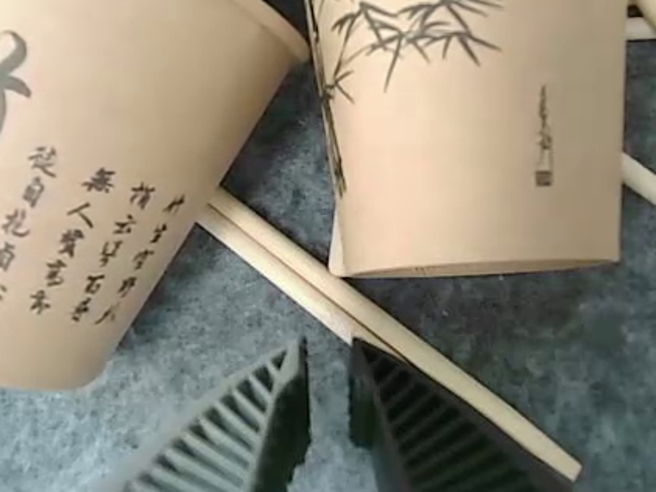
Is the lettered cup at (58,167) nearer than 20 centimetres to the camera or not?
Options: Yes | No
Yes
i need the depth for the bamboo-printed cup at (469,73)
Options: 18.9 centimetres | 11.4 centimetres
11.4 centimetres
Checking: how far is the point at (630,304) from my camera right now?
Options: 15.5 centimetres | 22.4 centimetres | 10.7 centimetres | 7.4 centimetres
15.5 centimetres
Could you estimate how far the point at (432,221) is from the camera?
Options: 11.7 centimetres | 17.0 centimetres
11.7 centimetres
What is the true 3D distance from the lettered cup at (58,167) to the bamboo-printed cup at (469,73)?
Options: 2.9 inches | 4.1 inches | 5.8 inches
2.9 inches
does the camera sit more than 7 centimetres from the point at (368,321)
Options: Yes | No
Yes
